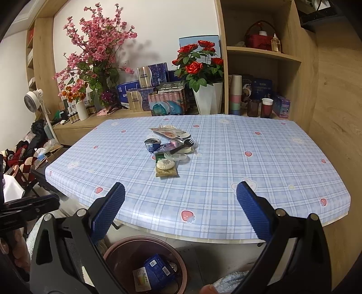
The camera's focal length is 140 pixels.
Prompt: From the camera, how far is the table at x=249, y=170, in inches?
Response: Approximately 13.6in.

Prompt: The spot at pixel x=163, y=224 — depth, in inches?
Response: Approximately 10.0in.

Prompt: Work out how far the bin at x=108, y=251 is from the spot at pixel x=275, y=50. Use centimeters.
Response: Approximately 113.4cm.

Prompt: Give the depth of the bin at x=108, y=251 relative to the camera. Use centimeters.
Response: Approximately 29.4cm.

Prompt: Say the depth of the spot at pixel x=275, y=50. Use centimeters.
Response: Approximately 48.8cm.

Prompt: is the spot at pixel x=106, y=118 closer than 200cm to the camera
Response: Yes.

